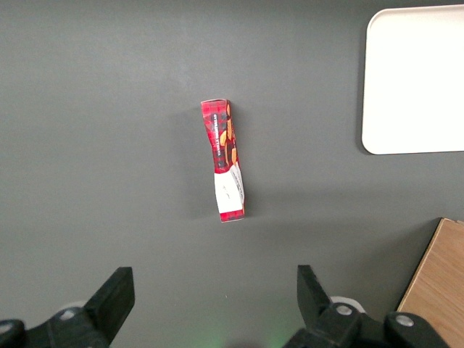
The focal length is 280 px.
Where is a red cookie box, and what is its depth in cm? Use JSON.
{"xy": [225, 163], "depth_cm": 48.2}
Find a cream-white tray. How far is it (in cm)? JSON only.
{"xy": [413, 80], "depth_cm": 53.9}
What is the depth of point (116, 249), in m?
0.627
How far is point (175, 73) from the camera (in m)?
0.544
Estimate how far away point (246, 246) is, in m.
0.621
